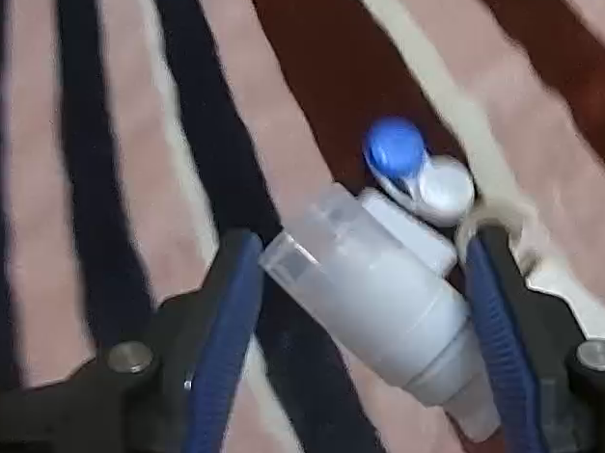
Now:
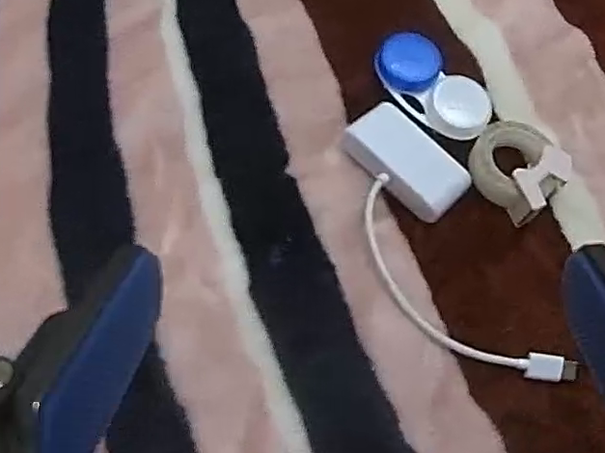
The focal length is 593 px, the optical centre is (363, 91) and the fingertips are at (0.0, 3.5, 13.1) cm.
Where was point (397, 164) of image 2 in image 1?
[389, 247]
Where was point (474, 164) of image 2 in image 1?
[459, 244]
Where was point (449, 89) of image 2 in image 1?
[434, 173]
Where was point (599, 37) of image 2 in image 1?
[577, 98]
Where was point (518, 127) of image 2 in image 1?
[500, 205]
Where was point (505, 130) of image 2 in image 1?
[487, 210]
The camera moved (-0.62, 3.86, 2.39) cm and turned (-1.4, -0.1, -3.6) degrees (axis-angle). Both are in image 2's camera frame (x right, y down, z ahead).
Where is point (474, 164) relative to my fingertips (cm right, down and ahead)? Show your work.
In image 1: (459, 244)
Lens distortion: too large to triangulate
Depth by eye ≈ 25.7 cm
Right of the camera = (x - centre x) × depth / focal length = (474 - 363) × 25.7 / 593 = 4.8 cm
Down from the camera = (y - centre y) × depth / focal length = (164 - 91) × 25.7 / 593 = 3.2 cm
Offset = (right, down, depth) - fingertips = (4.8, 3.2, 25.7) - (0.0, 3.5, 13.1) = (4.8, -0.3, 12.6) cm
Would closing now pinch that exact spot? no
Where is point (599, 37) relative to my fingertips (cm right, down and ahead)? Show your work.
In image 1: (577, 98)
Lens distortion: too large to triangulate
Depth by eye ≈ 33.8 cm
Right of the camera ≈ 14.3 cm
Down from the camera ≈ -3.3 cm
Offset = (right, down, depth) - fingertips = (14.3, -3.3, 33.8) - (0.0, 3.5, 13.1) = (14.3, -6.8, 20.7) cm
Would closing now pinch that exact spot? no
